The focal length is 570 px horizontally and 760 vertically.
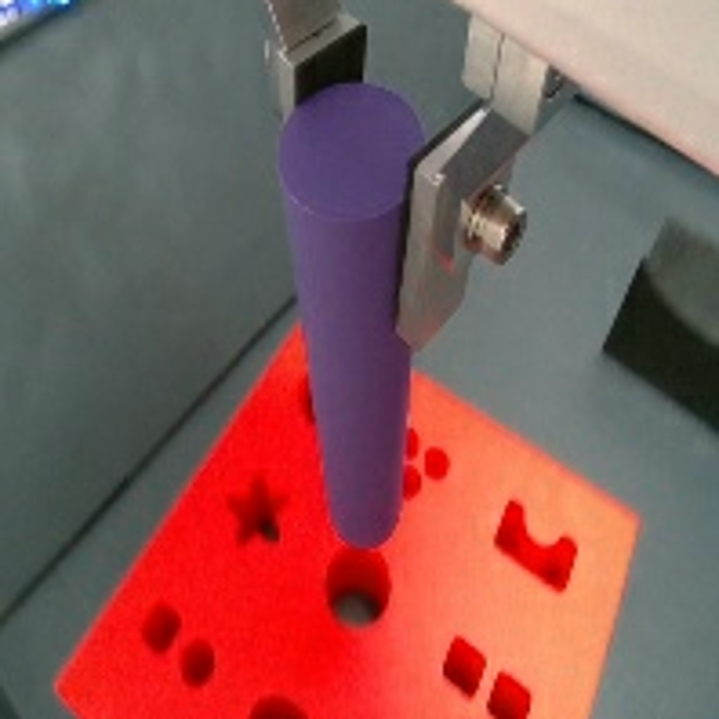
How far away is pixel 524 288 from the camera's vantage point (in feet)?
1.594

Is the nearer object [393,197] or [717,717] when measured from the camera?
[393,197]

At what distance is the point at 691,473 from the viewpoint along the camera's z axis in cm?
40.7

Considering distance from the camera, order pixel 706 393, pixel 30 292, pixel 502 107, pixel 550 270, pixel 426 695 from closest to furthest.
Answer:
pixel 502 107
pixel 426 695
pixel 30 292
pixel 706 393
pixel 550 270

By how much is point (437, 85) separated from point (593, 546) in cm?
37.1

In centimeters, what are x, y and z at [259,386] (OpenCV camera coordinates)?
(-6.5, 1.3, 36.7)

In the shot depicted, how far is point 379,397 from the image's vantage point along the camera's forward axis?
0.554 ft

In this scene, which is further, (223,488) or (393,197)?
(223,488)

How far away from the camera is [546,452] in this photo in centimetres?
41.1

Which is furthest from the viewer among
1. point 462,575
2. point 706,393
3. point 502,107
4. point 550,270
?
point 550,270

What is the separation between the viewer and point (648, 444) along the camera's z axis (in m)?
0.417

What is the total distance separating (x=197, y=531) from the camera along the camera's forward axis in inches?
12.53

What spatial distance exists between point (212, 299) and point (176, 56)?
13.4 centimetres

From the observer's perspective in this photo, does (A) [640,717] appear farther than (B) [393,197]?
Yes

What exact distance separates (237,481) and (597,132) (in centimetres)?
46.7

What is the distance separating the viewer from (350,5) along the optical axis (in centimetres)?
49.7

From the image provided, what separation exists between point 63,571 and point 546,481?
0.306 m

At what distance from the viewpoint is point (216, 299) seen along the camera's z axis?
1.391 ft

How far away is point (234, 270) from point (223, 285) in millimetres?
12

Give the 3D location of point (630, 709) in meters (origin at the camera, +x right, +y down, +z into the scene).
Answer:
(0.156, 0.152, 0.331)

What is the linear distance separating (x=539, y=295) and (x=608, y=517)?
18.4 centimetres

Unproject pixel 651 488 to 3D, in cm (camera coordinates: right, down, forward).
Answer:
(20.2, 6.7, 40.1)

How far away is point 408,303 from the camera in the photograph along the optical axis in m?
0.133
